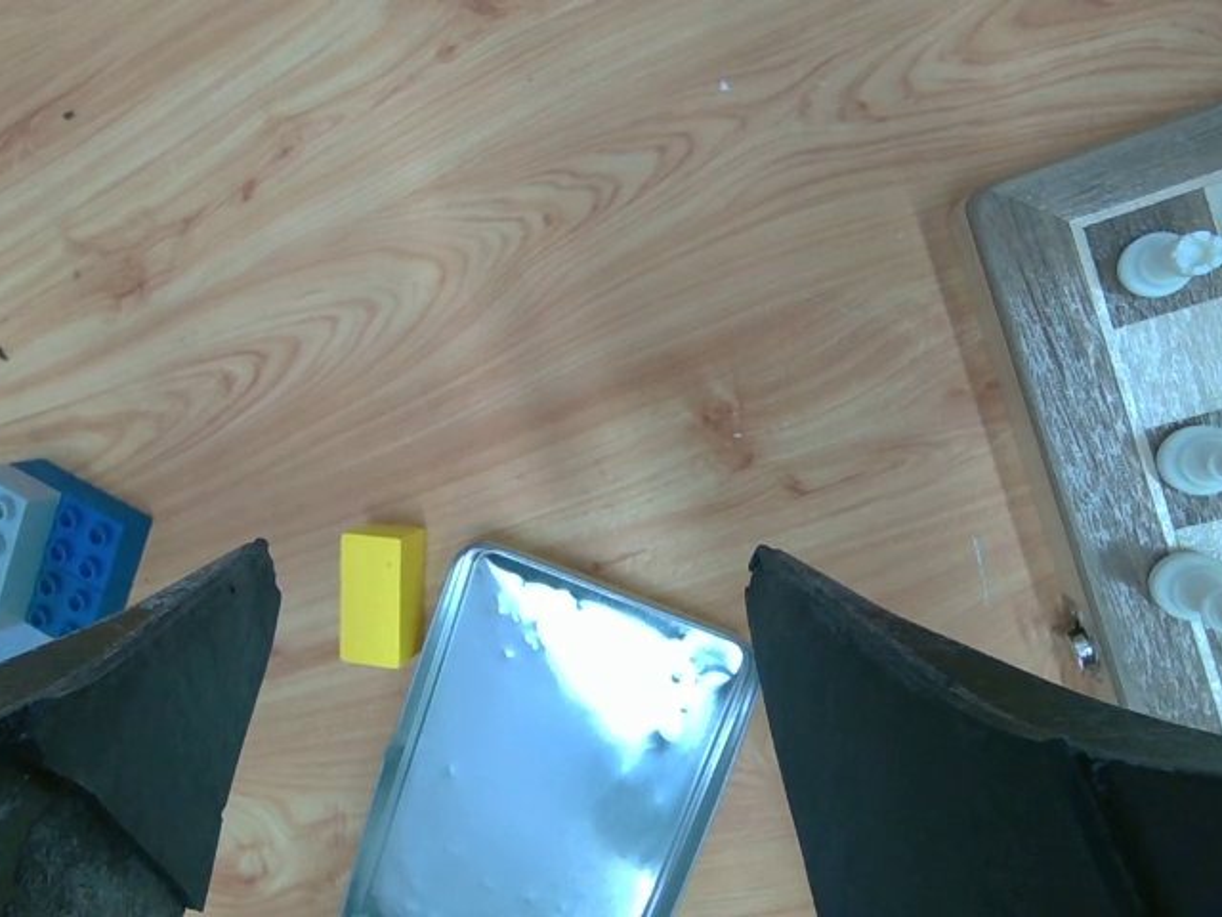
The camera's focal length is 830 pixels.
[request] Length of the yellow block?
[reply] 5.4 centimeters.
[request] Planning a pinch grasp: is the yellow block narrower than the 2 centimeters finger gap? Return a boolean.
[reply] False
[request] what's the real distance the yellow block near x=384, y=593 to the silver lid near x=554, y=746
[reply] 8.9 centimeters.
